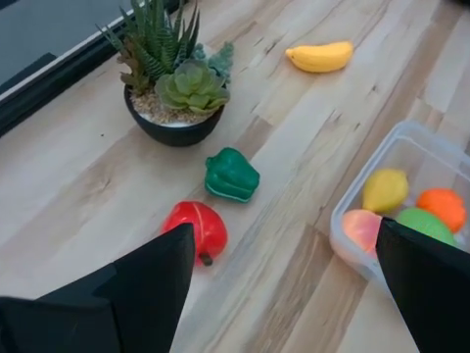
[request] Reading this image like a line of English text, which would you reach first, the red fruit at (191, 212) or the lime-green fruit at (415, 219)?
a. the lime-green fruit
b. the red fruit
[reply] b
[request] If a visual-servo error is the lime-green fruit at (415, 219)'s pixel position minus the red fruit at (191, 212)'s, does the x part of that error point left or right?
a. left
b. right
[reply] b
